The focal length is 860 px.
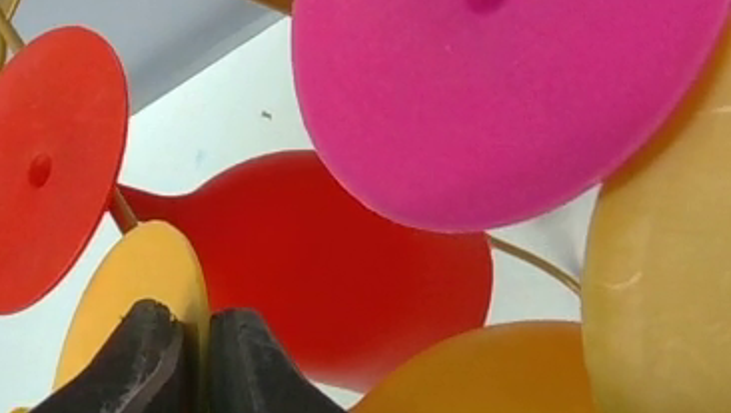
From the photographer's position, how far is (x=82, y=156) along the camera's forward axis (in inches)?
7.68

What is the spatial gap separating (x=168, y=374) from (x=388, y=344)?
190 millimetres

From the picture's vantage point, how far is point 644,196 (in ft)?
0.356

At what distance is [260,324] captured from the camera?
125 millimetres

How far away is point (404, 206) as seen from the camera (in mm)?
127

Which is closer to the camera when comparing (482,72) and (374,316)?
(482,72)

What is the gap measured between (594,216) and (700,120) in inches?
0.65

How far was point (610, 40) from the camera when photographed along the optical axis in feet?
0.370

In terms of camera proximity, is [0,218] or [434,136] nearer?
[434,136]

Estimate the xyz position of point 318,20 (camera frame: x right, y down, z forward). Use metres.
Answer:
(-0.008, -0.031, 0.146)

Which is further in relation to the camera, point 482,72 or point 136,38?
point 136,38

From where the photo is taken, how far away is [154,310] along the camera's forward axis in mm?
128

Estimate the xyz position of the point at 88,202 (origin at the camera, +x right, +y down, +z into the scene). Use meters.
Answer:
(-0.062, -0.001, 0.188)

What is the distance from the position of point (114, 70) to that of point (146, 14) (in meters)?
0.533

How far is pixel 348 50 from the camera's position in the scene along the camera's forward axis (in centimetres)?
14.1

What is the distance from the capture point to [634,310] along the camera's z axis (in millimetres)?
107

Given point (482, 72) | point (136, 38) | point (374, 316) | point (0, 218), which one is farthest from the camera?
point (136, 38)

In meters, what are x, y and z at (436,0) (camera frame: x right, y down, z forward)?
(0.010, -0.031, 0.133)

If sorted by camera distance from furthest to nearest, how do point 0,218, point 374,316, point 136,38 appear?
point 136,38, point 374,316, point 0,218

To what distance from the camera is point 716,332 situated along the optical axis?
10.1 centimetres

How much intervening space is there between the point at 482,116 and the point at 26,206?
0.420ft

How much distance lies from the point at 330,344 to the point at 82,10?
50.1 cm

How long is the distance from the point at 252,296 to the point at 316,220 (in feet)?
0.107
